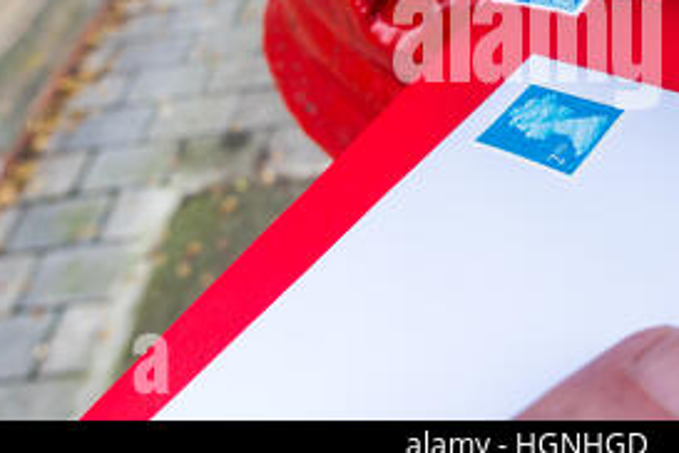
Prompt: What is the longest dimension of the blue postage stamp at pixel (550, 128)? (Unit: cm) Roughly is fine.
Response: 3cm

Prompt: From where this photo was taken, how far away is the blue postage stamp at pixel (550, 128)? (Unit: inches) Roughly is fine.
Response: 10in

